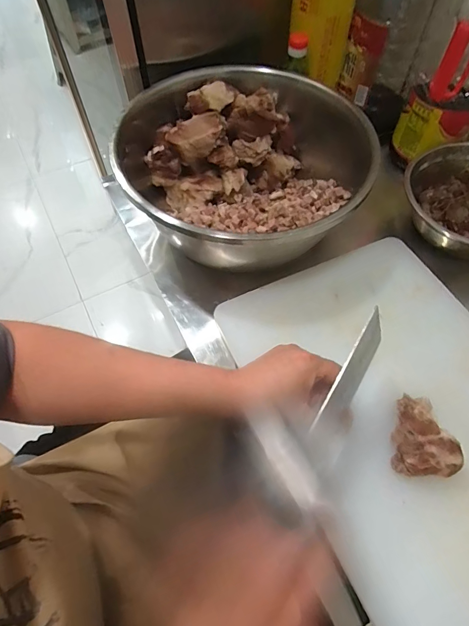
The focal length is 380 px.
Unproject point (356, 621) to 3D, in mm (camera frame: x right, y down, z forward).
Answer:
(113, 284, 354)

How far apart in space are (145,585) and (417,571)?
26.0 centimetres

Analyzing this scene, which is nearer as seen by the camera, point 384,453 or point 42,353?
point 42,353

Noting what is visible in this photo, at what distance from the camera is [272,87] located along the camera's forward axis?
622mm

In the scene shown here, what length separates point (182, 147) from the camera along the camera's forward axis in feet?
1.825

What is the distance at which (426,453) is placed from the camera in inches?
15.01

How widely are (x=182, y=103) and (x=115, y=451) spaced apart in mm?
527

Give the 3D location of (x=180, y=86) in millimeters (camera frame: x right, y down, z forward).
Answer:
(-84, -350, 597)

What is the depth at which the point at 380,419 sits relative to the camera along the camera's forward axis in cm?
42.7

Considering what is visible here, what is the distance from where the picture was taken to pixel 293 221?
0.479 metres

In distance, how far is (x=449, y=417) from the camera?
0.429 metres

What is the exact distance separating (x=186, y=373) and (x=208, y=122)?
0.370m

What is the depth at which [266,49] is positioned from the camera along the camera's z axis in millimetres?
666

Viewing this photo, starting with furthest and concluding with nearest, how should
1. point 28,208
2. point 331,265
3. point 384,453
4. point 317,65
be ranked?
point 28,208 → point 317,65 → point 331,265 → point 384,453

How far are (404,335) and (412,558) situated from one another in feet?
0.779

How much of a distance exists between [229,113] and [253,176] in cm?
10.1

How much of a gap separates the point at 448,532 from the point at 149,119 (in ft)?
2.220

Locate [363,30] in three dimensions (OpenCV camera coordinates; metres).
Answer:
(0.190, -0.416, 0.570)

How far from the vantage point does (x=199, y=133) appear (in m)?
0.549

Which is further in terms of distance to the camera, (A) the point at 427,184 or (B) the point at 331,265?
(A) the point at 427,184

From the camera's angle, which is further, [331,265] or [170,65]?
[170,65]

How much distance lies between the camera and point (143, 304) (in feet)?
5.112

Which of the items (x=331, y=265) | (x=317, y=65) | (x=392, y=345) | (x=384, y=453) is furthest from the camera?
(x=317, y=65)
